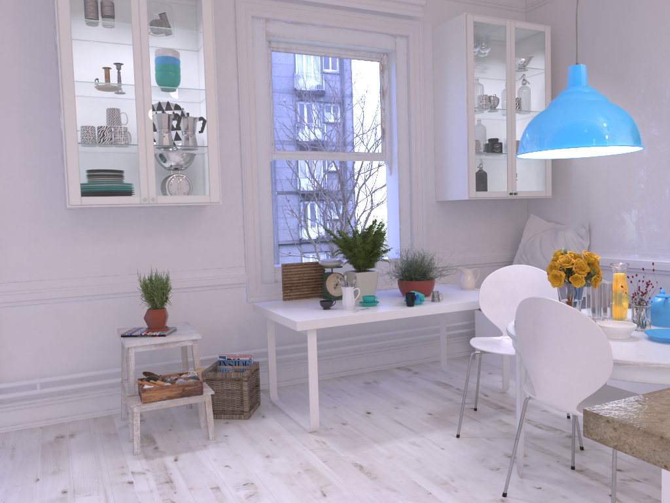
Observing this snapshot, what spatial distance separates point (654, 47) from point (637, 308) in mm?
2270

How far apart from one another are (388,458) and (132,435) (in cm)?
135

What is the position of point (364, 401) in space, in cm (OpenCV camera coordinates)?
(18, 92, 359)

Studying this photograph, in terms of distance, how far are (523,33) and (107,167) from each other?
3.12 metres

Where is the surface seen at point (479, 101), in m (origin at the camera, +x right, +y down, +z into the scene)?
(1.04, -1.08, 4.17)

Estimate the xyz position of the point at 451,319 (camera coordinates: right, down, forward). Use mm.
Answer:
(929, 541, 4639)

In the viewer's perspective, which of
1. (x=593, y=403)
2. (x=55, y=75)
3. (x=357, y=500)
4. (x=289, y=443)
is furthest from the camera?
(x=55, y=75)

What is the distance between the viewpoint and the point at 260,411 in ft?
11.3

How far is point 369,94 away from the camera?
4394 mm

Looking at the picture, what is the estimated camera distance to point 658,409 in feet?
2.94

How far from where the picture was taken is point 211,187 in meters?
3.35

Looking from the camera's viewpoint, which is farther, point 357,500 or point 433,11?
point 433,11

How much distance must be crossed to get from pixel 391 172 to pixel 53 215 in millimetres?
2391

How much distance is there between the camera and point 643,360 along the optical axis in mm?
1977

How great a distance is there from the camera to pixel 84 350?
3.46 m

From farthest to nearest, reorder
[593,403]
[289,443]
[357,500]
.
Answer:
[289,443], [357,500], [593,403]

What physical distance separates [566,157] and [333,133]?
1.79 metres

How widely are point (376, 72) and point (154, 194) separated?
2065 mm

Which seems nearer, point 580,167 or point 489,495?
point 489,495

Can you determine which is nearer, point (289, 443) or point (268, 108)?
point (289, 443)

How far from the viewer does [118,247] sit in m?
3.52

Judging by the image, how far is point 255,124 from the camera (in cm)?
390

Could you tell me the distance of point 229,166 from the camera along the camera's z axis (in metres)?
3.80
